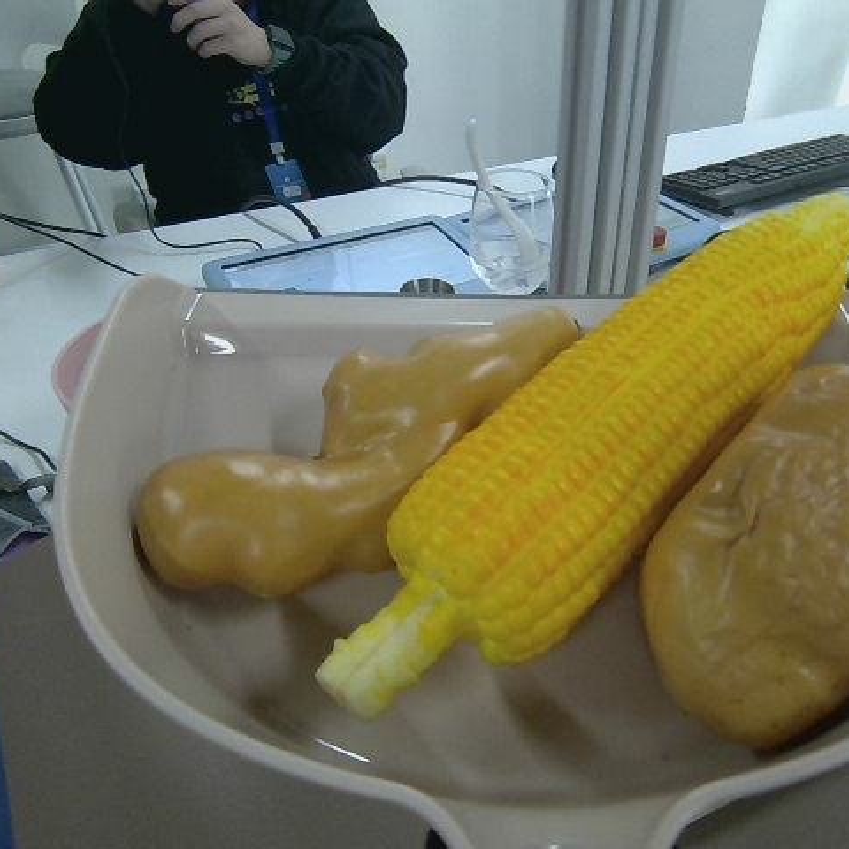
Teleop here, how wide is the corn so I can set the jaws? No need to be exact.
approx. 5 centimetres
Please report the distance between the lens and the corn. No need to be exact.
approx. 18 centimetres
